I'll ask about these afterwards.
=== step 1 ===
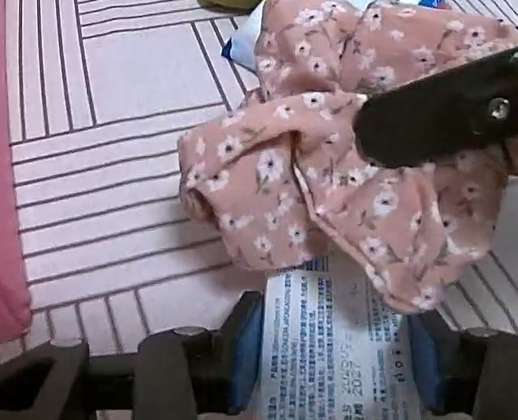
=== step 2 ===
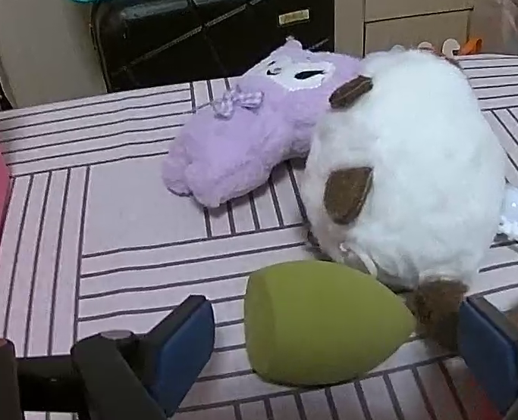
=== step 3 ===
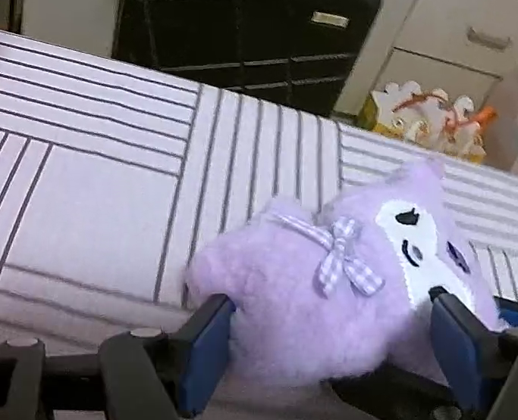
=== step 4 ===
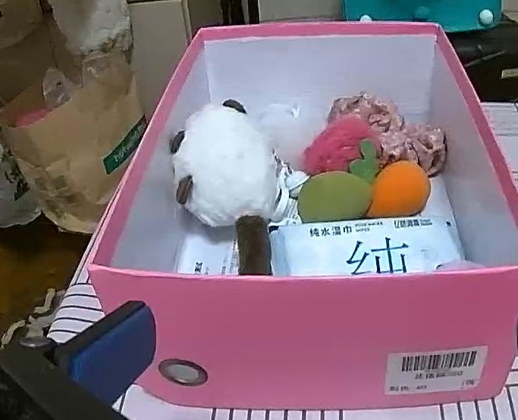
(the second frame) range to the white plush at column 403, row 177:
16.8 centimeters.
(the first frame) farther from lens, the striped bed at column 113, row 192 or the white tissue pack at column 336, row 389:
The striped bed.
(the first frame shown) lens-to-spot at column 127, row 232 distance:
19.2 centimeters.
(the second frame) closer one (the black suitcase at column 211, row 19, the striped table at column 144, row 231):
The striped table.
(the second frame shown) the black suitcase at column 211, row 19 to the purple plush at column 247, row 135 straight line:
56.6 centimeters.
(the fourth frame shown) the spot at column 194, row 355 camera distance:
26.8 centimeters.
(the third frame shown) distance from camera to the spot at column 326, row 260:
15.1 centimeters.
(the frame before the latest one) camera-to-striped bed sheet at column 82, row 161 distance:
21.9 centimeters.
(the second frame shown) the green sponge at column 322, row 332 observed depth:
16.5 centimeters.
